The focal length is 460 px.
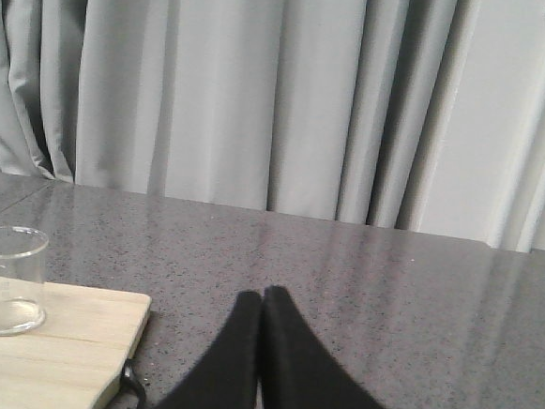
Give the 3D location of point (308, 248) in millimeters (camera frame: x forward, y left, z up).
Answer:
(598, -46, -57)

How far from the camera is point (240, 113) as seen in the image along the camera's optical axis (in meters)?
0.671

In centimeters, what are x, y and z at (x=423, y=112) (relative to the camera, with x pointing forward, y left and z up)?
(68.9, -22.5, 13.8)

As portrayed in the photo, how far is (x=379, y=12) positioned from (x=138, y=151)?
1.334ft

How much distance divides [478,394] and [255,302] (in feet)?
1.088

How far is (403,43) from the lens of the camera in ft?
2.215

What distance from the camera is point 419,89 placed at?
0.675 meters

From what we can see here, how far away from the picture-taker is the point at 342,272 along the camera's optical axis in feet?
1.775

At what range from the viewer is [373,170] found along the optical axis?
0.714m

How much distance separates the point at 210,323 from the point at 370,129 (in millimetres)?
410

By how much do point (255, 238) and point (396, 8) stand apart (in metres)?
0.369

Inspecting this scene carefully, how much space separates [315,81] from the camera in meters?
0.667

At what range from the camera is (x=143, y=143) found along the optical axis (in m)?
0.703

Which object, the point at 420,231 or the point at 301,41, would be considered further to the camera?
the point at 420,231

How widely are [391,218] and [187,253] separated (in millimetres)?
360

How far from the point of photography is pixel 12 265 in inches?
11.61

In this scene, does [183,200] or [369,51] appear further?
[183,200]

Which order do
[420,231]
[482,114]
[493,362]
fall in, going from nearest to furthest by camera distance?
[493,362] → [482,114] → [420,231]

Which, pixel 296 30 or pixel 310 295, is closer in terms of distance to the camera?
pixel 310 295

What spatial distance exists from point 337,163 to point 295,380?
0.637m

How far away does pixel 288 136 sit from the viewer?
702mm

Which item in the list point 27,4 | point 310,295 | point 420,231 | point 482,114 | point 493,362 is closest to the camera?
point 493,362

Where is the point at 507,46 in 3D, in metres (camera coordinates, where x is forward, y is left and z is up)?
(0.660, -0.334, 0.225)
